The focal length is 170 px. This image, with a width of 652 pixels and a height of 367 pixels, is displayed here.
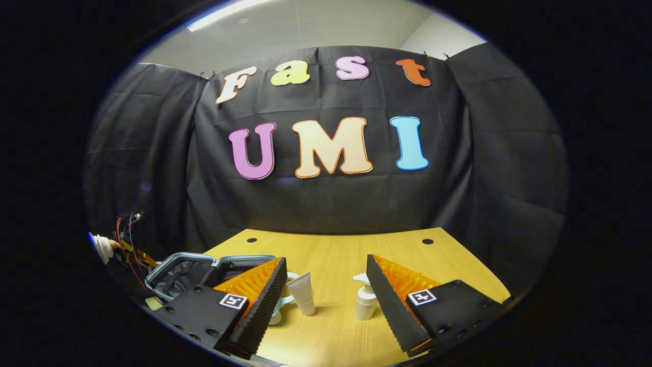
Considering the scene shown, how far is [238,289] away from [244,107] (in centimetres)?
106.9

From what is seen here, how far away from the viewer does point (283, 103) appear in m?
0.793

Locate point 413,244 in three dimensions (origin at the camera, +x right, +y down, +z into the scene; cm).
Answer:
(39.8, 28.9, 62.8)

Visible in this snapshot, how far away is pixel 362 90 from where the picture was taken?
752mm

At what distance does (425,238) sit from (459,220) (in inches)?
12.71

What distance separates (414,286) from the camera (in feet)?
0.270

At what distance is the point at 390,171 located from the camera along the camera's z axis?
75.1 centimetres

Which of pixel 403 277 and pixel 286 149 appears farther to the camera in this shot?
pixel 286 149

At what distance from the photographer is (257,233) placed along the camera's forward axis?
86.6 cm

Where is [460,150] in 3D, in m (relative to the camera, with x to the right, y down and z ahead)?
(0.767, -0.251, 0.672)

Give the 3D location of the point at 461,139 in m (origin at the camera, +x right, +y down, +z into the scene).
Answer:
(0.786, -0.322, 0.662)

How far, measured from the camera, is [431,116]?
69.4cm

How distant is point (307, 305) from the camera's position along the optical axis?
287mm

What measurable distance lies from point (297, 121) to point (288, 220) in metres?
0.611

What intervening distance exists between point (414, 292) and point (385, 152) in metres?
0.771

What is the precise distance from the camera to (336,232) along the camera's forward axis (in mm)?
831

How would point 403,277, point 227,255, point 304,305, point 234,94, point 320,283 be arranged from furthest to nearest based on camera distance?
point 234,94 > point 227,255 > point 320,283 > point 304,305 > point 403,277

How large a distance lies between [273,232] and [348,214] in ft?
1.451

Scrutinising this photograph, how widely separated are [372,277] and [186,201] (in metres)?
1.209

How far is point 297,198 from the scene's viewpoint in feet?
2.705

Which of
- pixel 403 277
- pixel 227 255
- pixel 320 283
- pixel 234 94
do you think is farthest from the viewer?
pixel 234 94

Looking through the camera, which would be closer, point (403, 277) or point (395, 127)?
point (403, 277)

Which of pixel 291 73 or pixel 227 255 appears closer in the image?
pixel 227 255
